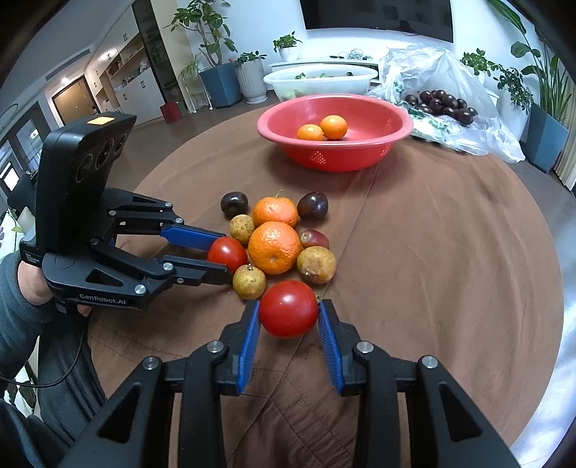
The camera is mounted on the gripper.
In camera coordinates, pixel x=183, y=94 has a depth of 84 inches.
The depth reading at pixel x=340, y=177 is 9 inches.
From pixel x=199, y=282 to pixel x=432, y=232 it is 8 inches.
